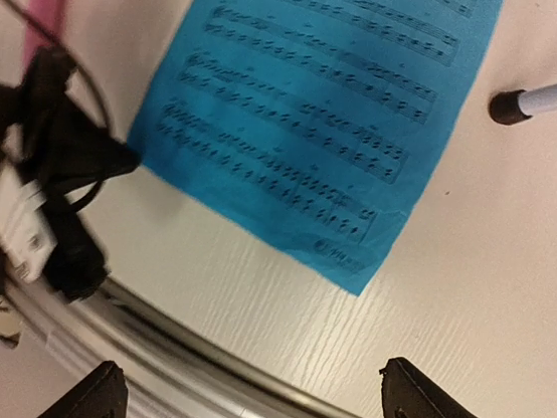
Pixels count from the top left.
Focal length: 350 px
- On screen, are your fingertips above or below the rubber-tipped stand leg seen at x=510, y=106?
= below
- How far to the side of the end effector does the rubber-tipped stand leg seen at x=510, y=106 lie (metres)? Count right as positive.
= 0.143
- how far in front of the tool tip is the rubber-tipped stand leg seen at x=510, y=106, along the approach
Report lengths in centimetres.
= 9.8
